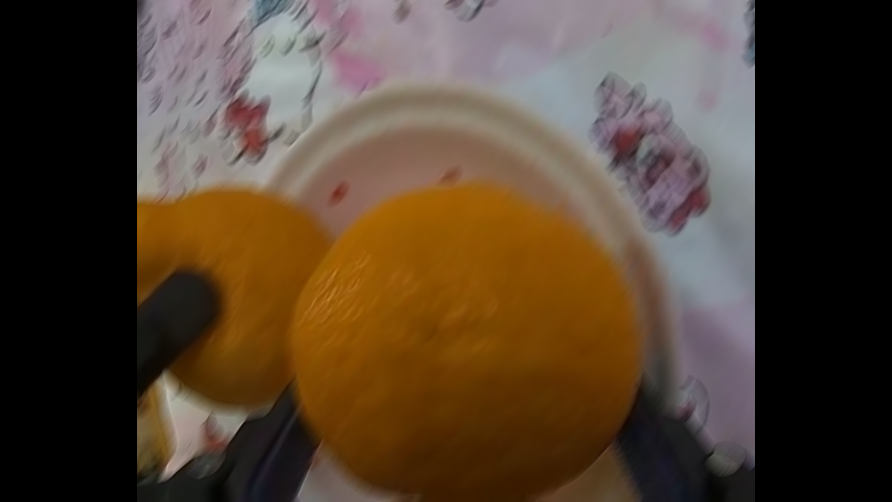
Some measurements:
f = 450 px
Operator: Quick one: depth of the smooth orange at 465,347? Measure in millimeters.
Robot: 75
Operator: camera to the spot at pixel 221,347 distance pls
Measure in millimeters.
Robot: 127
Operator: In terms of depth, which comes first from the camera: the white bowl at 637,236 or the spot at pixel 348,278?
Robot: spot at pixel 348,278
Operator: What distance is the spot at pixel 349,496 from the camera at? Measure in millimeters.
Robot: 182
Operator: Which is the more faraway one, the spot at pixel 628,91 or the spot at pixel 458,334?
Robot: spot at pixel 628,91
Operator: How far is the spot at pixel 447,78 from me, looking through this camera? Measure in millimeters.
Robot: 161
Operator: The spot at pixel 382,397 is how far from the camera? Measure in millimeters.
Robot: 76
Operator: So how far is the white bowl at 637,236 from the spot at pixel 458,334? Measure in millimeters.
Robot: 57
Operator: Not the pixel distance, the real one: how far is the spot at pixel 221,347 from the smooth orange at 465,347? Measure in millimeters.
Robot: 91
